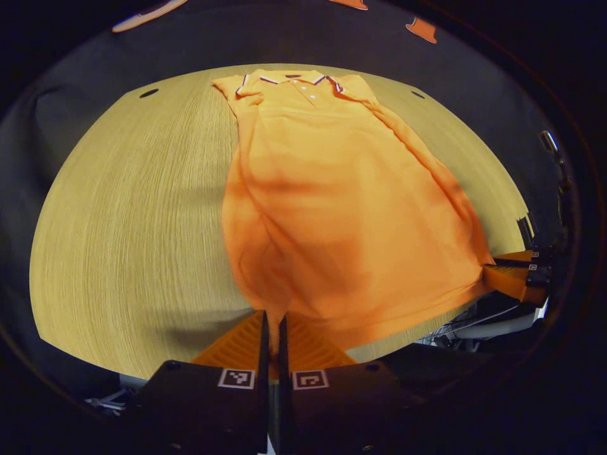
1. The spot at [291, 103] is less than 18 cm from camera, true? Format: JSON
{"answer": false}
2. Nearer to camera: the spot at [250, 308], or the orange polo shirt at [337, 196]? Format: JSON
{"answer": "spot at [250, 308]"}
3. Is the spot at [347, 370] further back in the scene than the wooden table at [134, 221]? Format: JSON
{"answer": false}
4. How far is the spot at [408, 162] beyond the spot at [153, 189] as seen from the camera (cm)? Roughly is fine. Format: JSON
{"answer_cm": 6}
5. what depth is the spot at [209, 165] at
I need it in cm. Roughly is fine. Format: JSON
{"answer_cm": 19}
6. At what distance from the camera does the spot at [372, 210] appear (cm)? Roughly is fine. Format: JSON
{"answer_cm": 18}
